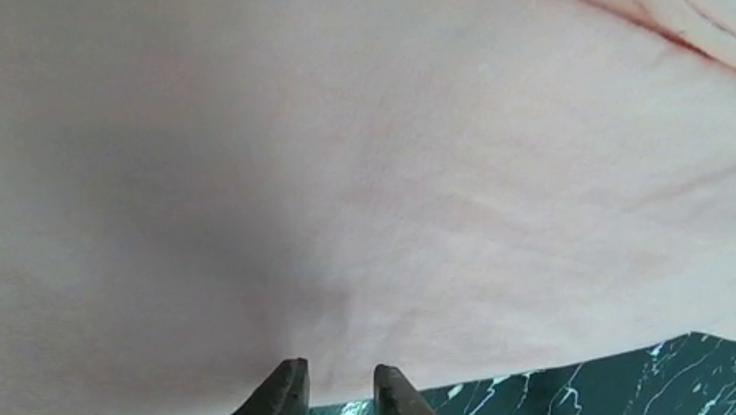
Give the horizontal offset in the image from the fingertips to the pink cloth @ (158,145). In centimetres, please. Roughly is fine. Tell me briefly.
Answer: Something like 3 centimetres left.
what depth is the pink cloth @ (158,145) at
In centimetres, please. Roughly is fine. Tell me briefly.
Answer: It's about 12 centimetres away.
